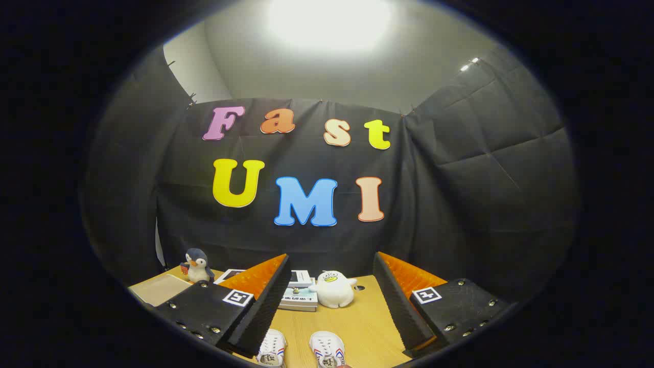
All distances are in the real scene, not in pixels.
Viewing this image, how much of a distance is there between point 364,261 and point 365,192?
49.6 centimetres

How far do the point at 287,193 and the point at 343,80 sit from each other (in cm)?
200.6

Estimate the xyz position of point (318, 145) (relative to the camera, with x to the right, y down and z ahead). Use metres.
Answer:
(-0.087, -0.328, 1.027)

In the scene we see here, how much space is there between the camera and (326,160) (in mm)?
1017

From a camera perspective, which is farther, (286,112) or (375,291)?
(286,112)

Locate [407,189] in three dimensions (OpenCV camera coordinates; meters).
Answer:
(0.490, -0.009, 1.010)

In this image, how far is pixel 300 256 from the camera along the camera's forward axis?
0.894 m

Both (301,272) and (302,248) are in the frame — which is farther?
(302,248)

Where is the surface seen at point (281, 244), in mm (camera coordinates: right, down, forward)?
(-289, 355, 886)

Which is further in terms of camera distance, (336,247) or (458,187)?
(336,247)

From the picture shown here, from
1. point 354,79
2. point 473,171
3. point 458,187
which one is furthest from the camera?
point 354,79

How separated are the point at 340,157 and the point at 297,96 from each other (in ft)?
5.908

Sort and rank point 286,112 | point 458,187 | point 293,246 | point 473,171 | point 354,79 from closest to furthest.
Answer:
point 473,171 < point 458,187 < point 293,246 < point 286,112 < point 354,79

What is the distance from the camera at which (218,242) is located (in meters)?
0.803

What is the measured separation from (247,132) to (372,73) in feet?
6.146

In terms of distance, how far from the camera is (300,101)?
1075mm

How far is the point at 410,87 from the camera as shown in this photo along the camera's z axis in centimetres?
174.1

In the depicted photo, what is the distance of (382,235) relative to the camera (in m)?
0.987

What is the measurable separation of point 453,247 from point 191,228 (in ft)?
5.001

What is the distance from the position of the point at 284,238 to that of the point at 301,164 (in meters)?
0.510

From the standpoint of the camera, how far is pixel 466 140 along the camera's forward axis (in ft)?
2.016

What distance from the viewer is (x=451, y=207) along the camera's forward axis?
2.321ft

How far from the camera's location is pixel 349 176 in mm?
1025
